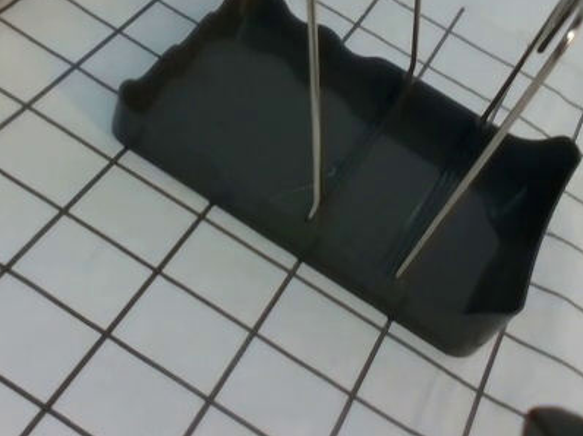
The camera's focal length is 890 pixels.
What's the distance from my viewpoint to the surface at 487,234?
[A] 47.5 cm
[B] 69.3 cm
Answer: A
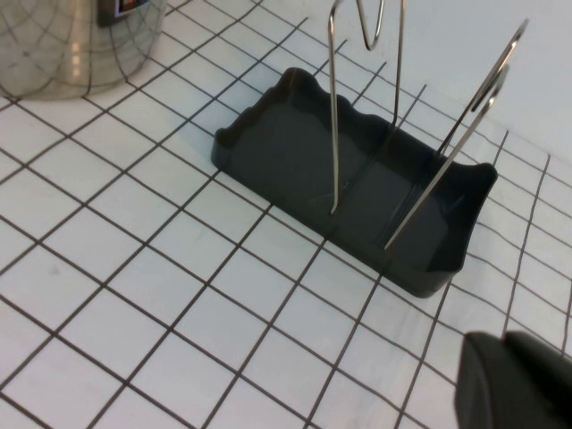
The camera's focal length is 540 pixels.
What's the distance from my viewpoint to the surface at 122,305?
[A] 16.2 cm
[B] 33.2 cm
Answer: B
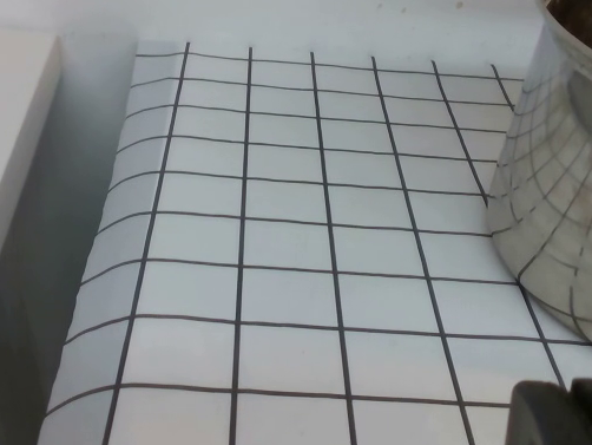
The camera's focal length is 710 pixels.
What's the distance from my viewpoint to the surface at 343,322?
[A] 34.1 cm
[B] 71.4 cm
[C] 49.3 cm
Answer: A
